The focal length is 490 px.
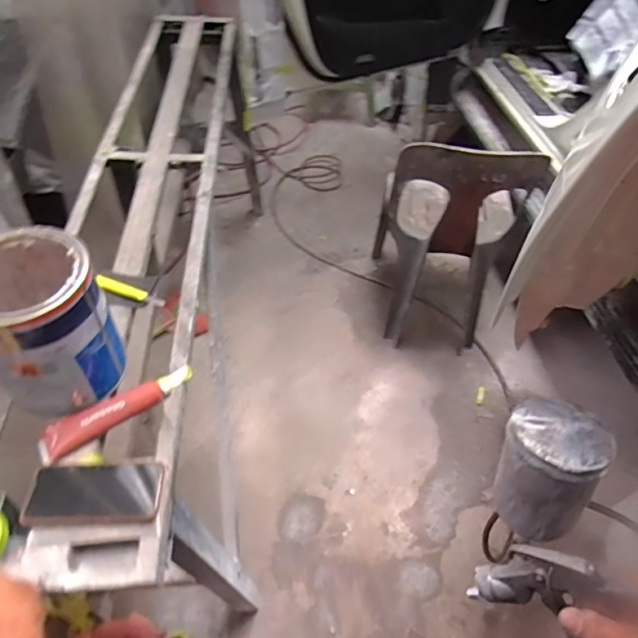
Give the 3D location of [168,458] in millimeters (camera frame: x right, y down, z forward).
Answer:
(-202, 186, 657)

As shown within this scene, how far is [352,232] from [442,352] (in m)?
0.76

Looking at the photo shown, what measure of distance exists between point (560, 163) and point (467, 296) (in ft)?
1.79

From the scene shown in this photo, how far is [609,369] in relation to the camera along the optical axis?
1744 millimetres

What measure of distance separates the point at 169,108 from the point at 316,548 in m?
1.24

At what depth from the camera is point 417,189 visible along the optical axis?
67.72 inches

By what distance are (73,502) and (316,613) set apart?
86.4 centimetres

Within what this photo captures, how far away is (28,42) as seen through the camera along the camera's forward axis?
1.37 m

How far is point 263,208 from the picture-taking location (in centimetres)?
231.1

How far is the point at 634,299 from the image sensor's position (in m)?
1.30

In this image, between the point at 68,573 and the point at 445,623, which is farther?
the point at 445,623

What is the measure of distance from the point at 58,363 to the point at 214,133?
77.0 centimetres

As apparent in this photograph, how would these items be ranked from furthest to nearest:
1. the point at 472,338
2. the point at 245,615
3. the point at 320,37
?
1. the point at 472,338
2. the point at 320,37
3. the point at 245,615

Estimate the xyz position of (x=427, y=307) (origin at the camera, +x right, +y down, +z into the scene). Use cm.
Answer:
(42.6, -4.7, 193.5)

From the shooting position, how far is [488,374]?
1728 mm

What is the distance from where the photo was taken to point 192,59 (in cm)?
156.2

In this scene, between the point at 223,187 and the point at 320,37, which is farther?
the point at 223,187

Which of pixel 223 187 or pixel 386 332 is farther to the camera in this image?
pixel 223 187

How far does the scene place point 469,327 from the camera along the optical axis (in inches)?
74.34

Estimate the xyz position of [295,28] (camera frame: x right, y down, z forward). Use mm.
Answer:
(-78, -969, 1639)

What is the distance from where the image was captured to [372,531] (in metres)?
1.39

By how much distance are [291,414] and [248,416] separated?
0.14m

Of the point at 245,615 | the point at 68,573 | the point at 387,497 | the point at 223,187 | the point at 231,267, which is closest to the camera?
the point at 68,573
